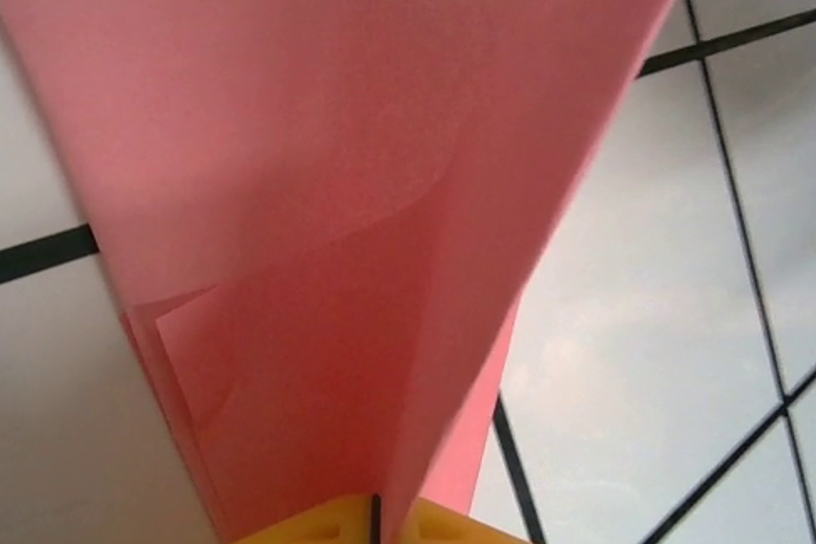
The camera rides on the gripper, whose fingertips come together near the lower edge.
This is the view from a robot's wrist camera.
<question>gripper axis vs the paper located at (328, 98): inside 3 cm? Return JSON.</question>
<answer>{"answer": false}</answer>
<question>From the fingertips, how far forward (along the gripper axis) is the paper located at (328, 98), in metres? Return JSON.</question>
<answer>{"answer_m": 0.045}</answer>
